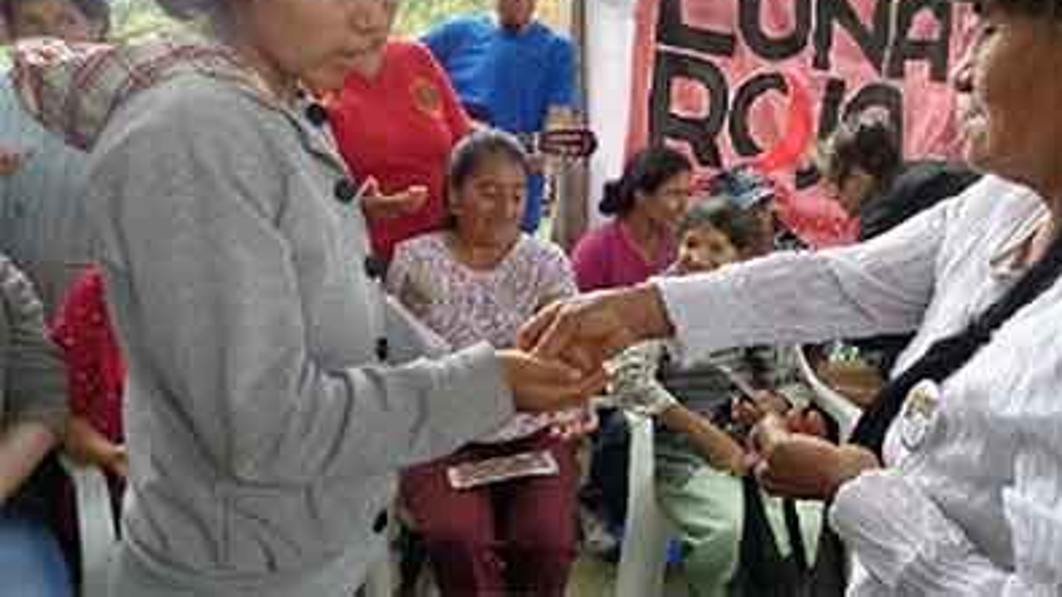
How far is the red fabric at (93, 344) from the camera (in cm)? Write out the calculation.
Edge pixels: (80, 273), (119, 442)
Physical size: about 29.9 cm
Size in pixels = sqrt((119 - 80)^2 + (442 - 273)^2) = 173 px
Focal length: about 1250 px
Distance from the camera = focal length * physical size / size in pixels = 1250 * 29.9 / 173 = 216.0 cm
